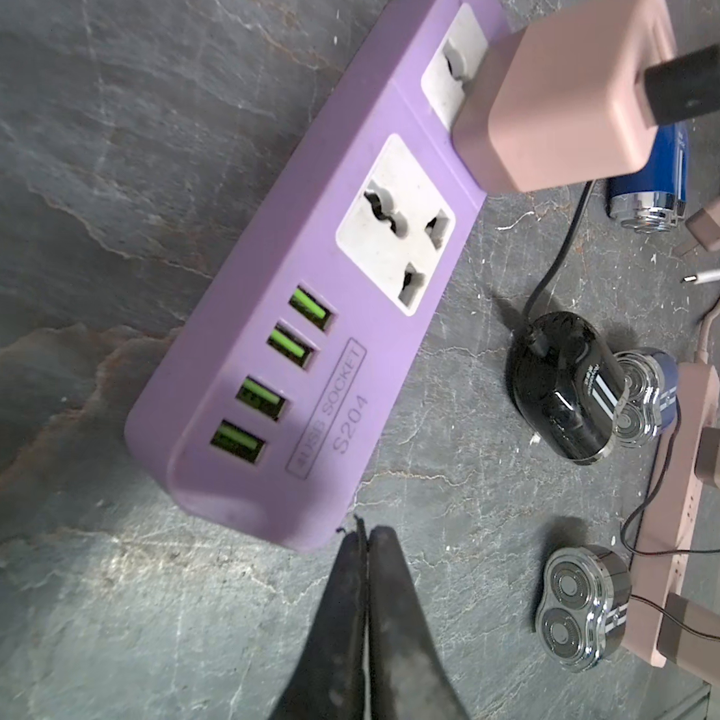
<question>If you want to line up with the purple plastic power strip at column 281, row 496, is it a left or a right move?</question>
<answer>left</answer>
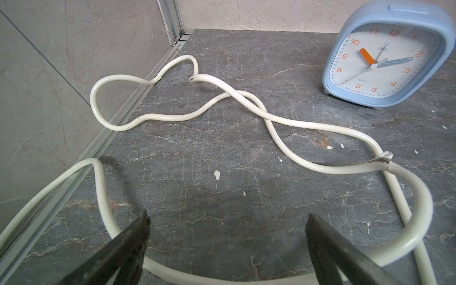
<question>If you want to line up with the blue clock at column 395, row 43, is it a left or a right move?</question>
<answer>right</answer>
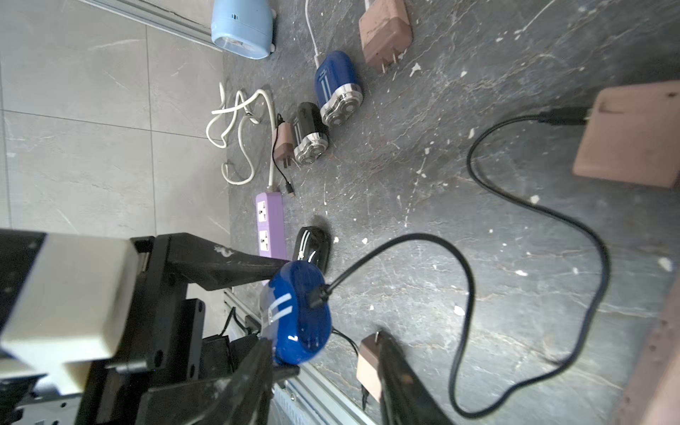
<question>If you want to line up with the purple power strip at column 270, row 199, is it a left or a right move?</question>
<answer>left</answer>
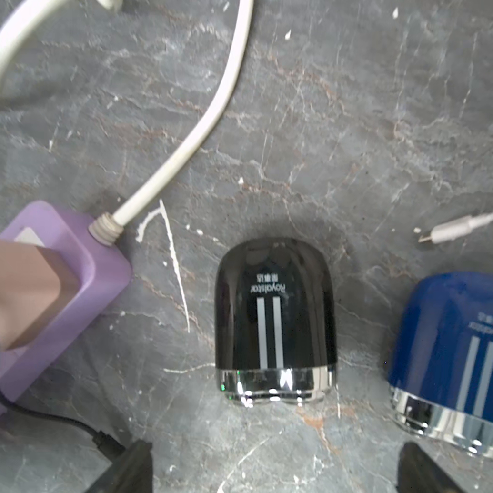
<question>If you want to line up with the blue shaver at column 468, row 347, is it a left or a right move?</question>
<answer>right</answer>
